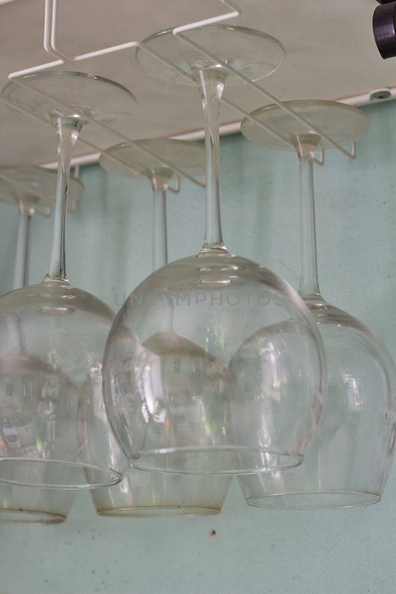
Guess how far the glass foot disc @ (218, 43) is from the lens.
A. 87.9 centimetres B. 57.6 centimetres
B
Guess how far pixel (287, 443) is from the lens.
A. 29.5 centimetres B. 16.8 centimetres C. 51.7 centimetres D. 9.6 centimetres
C
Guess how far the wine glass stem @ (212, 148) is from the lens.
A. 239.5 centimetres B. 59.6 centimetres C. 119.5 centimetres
B
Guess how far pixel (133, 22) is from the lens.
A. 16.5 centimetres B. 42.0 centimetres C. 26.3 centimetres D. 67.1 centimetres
D
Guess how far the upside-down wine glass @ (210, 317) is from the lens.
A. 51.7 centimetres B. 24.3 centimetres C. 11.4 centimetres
A
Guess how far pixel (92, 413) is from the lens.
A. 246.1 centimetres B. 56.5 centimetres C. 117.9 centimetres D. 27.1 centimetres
B
